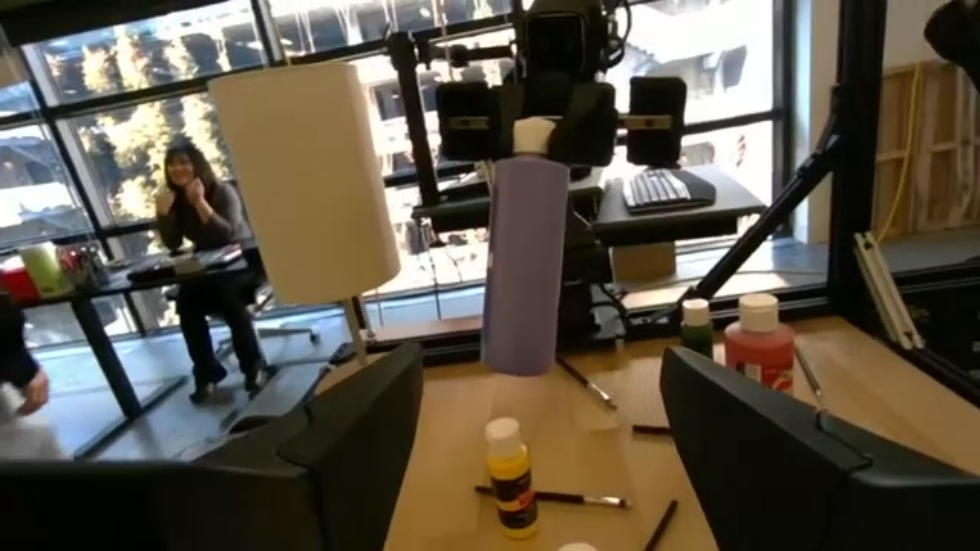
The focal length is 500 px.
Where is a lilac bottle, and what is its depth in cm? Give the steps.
Pixel: (529, 205)
Edge pixels: (516, 374), (536, 119)
Size in pixels = sqrt((536 - 516)**2 + (374 - 119)**2) = 256 px
Real size ~ 16.6 cm
Depth = focal length * real size / size in pixels = 500 * 16.6 / 256 = 32.4 cm
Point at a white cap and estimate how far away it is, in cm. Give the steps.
Pixel: (501, 430)
Edge pixels: (500, 418), (507, 456)
Size in pixels = sqrt((507 - 500)**2 + (456 - 418)**2) = 39 px
Real size ~ 2.9 cm
Depth = focal length * real size / size in pixels = 500 * 2.9 / 39 = 37.2 cm
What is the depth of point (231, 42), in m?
3.029
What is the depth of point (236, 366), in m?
2.954
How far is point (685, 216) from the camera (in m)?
1.019
